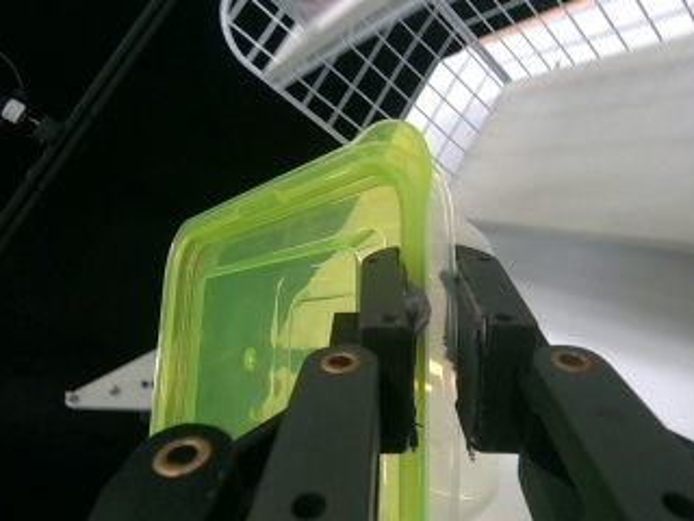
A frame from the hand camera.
[request] distance camera point (116, 140)
(Unit: millimetres) A rough figure will do.
[reply] 1046 mm
[request] Guess how far point (541, 118) is from the lens. (Unit: millimetres) A rough figure will do.
[reply] 373 mm
[request] Estimate depth: point (528, 278). (Unit: millimetres) A rough figure will do.
[reply] 321 mm
[request] Can you tell how far point (118, 211) is from the camera, in millimetres? A rough figure will do.
[reply] 1071 mm
[request] Find the distance between point (679, 144) and the camera. (Unit: millimetres) A rough figure will do.
[reply] 256 mm
[request] How far do you reckon point (118, 211) is from point (343, 367), in millimetres? A rough figure will do.
[reply] 1123 mm
[request] Depth estimate for point (525, 257), please. (Unit: millimetres) A rough figure will do.
[reply] 331 mm
[request] the camera and point (343, 367) more than 160 mm apart? (Y/N)
[reply] N
